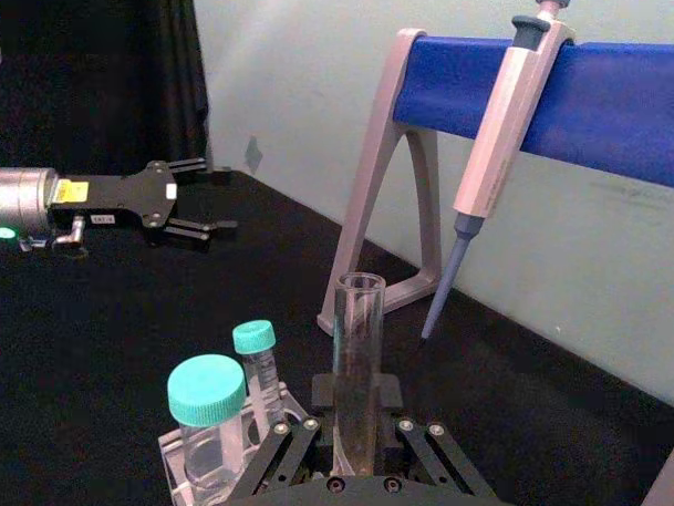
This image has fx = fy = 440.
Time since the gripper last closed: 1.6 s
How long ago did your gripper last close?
1.6 s ago

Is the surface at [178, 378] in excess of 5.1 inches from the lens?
Yes.

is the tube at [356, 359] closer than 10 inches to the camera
Yes.

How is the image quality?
Somewhat grainy, with dark areas

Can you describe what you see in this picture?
I see a clear glass tube between my gripper's fingers, two teal-capped tubes in a clear rack, a pipette hanging on a blue and light-coloured stand, and another robot gripper over a black surface.

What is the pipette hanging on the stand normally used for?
It is used to measure and transfer small volumes of liquid.

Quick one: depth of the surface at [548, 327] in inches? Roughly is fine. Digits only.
17

